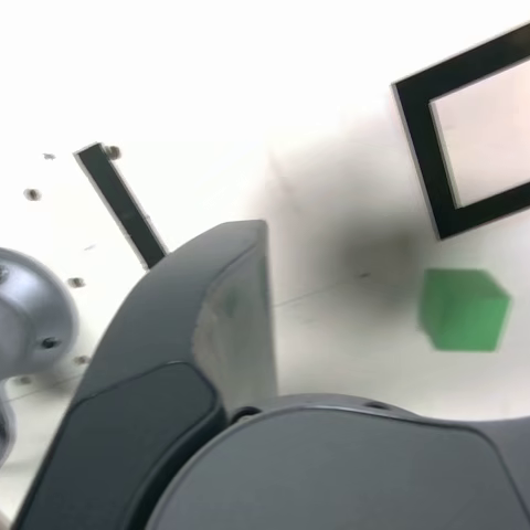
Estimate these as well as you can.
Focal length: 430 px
Is the green cube at (465,306) narrower than a width of 4 cm? (yes/no)
Answer:
No.
Does the green cube at (465,306) have to move left or right to be centred horizontally in the picture?
Answer:
left
